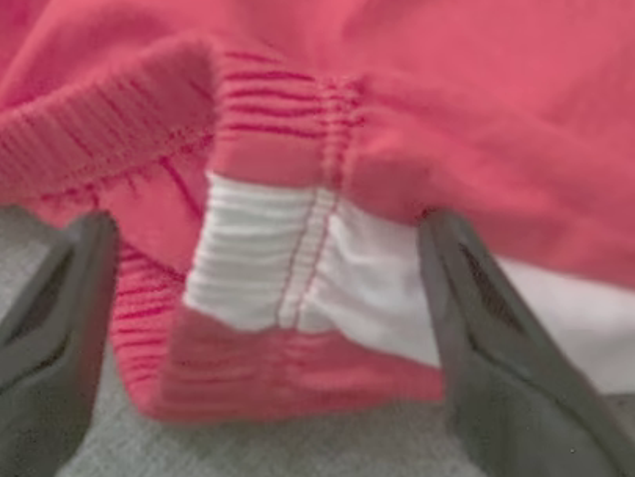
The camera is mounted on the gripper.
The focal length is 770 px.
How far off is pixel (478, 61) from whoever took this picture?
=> About 16.5 centimeters.
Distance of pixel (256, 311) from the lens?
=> Maybe 11.2 centimeters.
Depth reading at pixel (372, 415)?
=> I'd say 13.4 centimeters.
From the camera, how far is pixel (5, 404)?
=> Estimated at 7.2 centimeters.
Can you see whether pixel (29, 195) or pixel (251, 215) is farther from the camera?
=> Pixel (29, 195).
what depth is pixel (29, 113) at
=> Roughly 12.3 centimeters.
